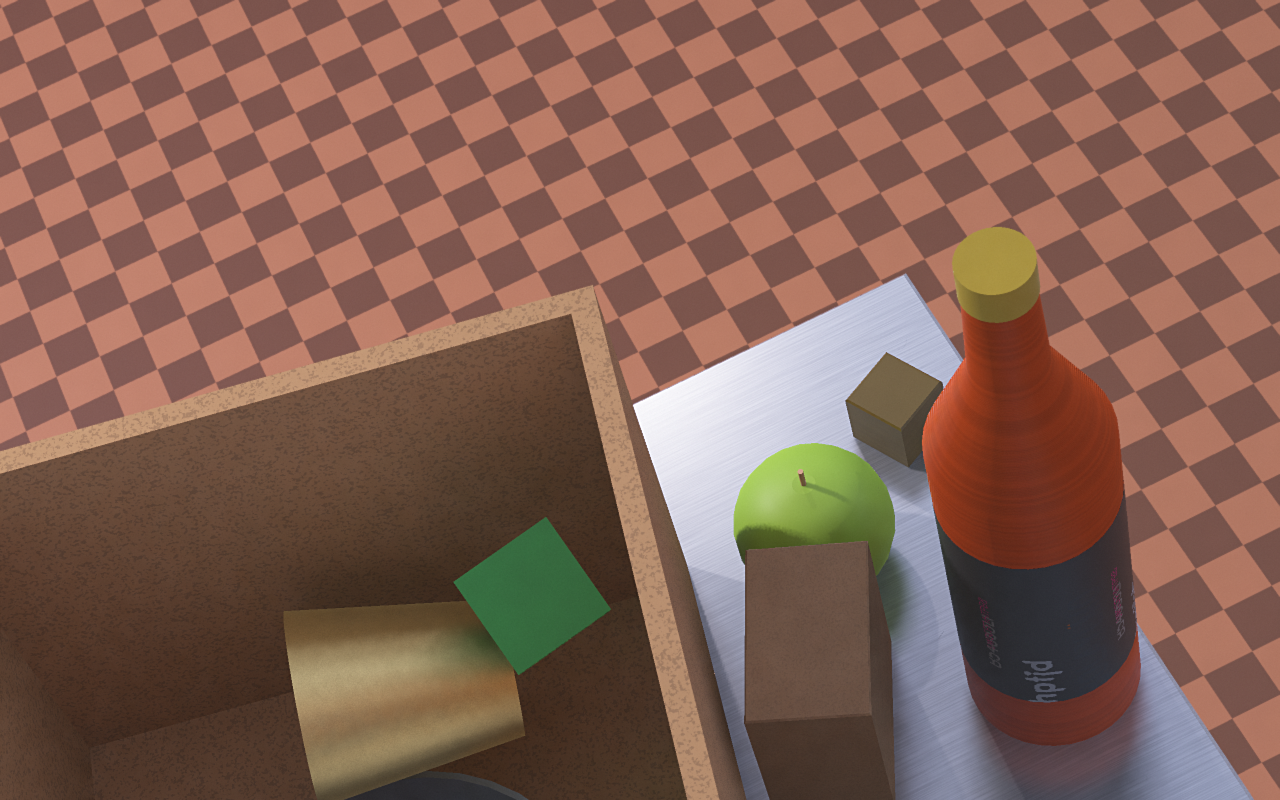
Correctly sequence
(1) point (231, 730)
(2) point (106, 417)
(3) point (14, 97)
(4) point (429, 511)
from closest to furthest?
1. (4) point (429, 511)
2. (1) point (231, 730)
3. (2) point (106, 417)
4. (3) point (14, 97)

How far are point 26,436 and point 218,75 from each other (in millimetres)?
415

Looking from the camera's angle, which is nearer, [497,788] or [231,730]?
[497,788]

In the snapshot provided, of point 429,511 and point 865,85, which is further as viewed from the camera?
point 865,85

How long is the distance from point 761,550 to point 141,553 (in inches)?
10.34

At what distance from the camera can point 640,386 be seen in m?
2.421

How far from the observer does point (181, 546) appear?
1.224 meters

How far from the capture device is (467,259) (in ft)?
8.308

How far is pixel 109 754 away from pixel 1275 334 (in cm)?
127.3

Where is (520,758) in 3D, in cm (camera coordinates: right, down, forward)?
(-5.3, 16.0, 129.1)

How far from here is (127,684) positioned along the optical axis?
4.266 feet

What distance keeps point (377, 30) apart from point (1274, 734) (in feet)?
3.581

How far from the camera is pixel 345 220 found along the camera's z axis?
2584mm

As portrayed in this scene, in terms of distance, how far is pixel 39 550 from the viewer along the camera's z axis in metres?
1.206

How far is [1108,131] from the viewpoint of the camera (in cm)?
247.9

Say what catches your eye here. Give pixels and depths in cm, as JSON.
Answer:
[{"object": "block", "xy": [532, 596], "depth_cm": 116.4}, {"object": "cube", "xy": [893, 408], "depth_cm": 132.3}]

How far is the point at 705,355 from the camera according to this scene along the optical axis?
2426mm

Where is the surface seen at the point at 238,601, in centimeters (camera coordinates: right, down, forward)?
(-17.6, 8.8, 126.5)
